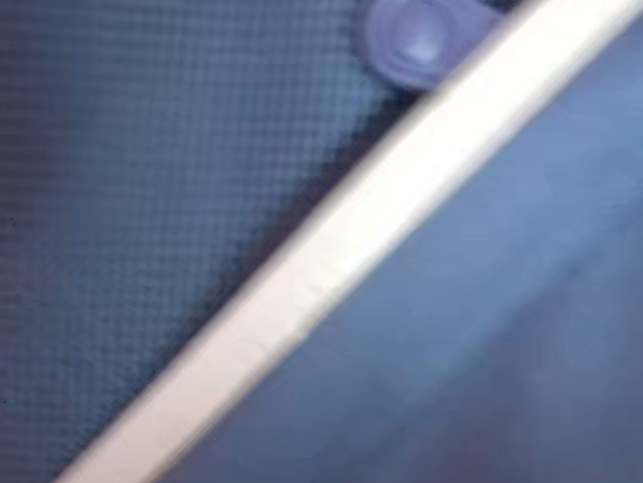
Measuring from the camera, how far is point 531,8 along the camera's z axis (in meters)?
0.08

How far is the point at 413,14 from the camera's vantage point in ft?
0.27

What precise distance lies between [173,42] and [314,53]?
0.80 inches

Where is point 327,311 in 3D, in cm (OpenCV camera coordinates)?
(0.1, 1.1, 9.1)

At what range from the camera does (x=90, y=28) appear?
89 mm

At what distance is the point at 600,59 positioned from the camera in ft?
0.25

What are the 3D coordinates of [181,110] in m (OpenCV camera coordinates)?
(-0.020, -0.018, 0.089)

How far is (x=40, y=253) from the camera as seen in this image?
0.09 metres

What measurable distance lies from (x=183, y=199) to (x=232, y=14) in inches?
1.02

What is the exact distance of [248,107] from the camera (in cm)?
8.8

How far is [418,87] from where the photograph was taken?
0.08m

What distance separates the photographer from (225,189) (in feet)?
0.30

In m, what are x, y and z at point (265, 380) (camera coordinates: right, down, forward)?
(-0.009, 0.021, 0.093)

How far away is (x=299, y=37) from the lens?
8.6 cm
